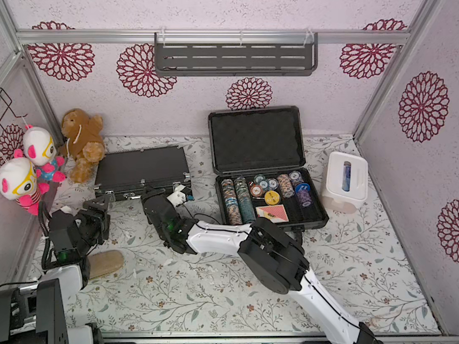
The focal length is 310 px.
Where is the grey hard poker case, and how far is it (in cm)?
(257, 158), 108.8 cm
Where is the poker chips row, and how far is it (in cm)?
(240, 196), 101.9 cm
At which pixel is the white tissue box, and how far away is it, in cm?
(346, 177), 104.7 cm
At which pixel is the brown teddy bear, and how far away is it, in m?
(83, 140), 1.112 m
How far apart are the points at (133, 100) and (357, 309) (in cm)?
96.5
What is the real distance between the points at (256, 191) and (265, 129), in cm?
22.6
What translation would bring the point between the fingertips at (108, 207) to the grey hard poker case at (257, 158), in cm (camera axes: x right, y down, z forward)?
46.8, -14.5, 18.4
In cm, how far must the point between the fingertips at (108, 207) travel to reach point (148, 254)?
18.5
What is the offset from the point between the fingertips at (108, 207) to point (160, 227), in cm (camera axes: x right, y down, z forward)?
16.6, 3.3, -13.2
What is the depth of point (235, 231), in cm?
64.9
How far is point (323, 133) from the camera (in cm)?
128.0
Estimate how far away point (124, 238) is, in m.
0.967
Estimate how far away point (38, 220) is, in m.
0.674
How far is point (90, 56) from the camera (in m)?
1.012
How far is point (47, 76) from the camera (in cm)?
106.3
